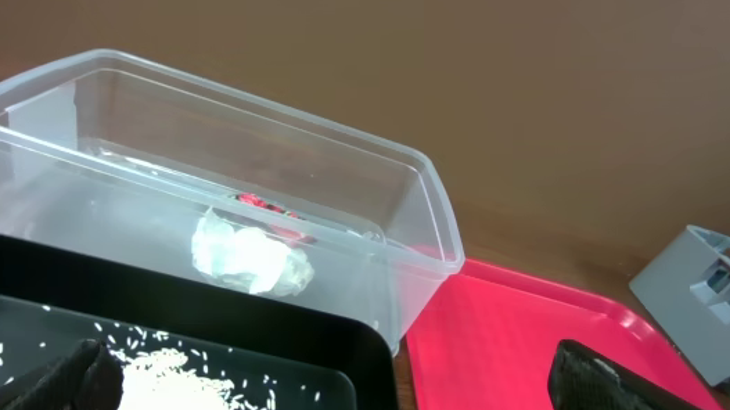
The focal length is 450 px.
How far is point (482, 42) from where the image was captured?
0.559 meters

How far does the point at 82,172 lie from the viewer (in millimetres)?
241

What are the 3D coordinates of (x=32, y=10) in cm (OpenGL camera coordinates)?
(-39.5, 23.1, -50.3)

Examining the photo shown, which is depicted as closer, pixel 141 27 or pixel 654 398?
pixel 654 398

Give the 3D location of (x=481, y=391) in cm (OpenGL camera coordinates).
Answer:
(8.7, -14.0, -34.3)

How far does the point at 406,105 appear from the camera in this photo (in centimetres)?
59.5

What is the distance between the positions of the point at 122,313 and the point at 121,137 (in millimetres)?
209

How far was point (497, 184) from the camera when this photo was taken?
0.663 m

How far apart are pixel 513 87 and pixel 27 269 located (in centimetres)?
55.0

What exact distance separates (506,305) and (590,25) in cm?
35.9

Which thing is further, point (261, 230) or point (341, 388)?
point (341, 388)

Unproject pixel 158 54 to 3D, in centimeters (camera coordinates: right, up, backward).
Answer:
(-25.7, 18.7, -54.2)

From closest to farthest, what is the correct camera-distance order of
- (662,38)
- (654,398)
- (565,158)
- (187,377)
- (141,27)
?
(654,398)
(187,377)
(141,27)
(662,38)
(565,158)

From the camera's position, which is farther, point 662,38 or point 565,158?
point 565,158

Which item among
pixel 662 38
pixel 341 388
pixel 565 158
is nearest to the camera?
pixel 341 388

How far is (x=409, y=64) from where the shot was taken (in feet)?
1.863

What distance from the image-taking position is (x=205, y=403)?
0.252 metres

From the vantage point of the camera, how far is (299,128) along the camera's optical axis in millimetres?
417

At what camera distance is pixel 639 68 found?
23.16 inches

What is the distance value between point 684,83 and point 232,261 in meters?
0.622

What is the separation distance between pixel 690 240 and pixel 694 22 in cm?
26.3

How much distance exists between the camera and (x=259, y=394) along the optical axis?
0.887 feet

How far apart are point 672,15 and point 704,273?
30.5 cm
